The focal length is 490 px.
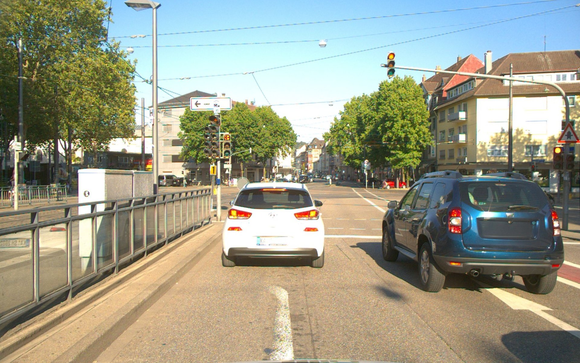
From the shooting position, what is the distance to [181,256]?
892cm

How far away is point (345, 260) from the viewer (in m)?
9.39

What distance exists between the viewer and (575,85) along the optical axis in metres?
57.6

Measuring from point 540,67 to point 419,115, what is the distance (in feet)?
51.4

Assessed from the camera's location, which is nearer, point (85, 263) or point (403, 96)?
point (85, 263)

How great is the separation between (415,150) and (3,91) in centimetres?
5069

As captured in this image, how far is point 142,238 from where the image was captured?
7.97 metres

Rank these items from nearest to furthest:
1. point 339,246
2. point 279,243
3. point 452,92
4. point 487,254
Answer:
point 487,254, point 279,243, point 339,246, point 452,92

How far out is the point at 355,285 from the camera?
7215 mm

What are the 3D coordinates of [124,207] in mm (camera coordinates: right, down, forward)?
(-2488, 398, 7116)

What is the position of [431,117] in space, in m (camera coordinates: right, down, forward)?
(21.50, -9.13, 76.88)

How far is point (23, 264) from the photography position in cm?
712

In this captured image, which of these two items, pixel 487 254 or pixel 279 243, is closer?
pixel 487 254

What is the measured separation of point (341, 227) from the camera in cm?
1590

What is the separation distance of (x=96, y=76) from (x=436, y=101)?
51.4 metres

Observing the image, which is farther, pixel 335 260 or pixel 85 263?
pixel 335 260

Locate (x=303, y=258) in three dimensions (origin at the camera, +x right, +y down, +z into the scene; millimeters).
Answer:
(146, 1284, 8248)

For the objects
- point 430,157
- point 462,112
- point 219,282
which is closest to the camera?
point 219,282

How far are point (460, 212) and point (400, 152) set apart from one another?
62248 mm

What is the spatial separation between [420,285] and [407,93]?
6231cm

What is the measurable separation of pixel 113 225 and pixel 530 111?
6077 centimetres

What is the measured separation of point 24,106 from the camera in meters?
42.3

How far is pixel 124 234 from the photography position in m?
7.09
